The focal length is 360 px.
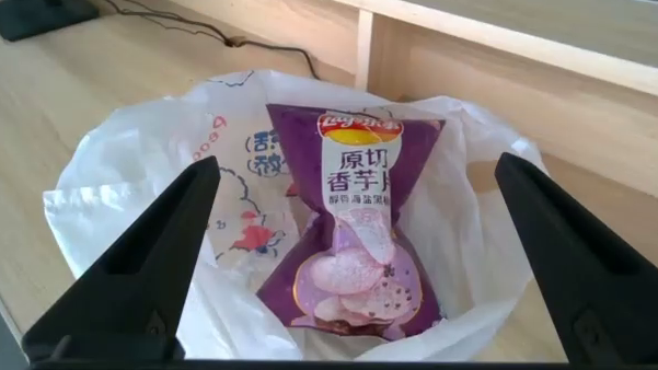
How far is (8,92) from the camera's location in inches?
21.80

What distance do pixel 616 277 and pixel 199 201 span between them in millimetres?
102

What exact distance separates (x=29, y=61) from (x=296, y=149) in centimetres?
63.0

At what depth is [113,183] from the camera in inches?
8.30

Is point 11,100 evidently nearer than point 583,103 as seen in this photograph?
No

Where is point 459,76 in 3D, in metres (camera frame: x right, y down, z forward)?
(0.163, -0.137, 0.444)

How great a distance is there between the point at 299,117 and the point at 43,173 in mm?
351

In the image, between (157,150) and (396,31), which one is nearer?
(157,150)

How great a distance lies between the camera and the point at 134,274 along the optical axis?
0.07 m

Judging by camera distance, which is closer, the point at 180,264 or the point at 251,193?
the point at 180,264

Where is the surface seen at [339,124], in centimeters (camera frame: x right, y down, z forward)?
(0.9, -4.7, 27.7)

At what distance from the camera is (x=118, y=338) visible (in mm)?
62

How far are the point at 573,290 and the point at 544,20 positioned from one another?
0.932ft

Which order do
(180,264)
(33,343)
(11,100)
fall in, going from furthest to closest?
(11,100), (180,264), (33,343)

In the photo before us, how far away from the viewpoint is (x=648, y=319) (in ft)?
0.21

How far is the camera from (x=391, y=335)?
8.95 inches

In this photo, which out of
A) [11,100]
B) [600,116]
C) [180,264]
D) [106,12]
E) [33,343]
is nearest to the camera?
[33,343]

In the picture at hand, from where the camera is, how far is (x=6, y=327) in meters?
0.32

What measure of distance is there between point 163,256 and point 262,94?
0.862 feet

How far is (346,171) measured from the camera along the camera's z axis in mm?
244

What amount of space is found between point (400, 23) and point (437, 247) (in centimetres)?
26.7

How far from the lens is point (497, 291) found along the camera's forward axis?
0.25m

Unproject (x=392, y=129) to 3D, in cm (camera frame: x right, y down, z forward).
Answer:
(4.9, -4.3, 27.7)
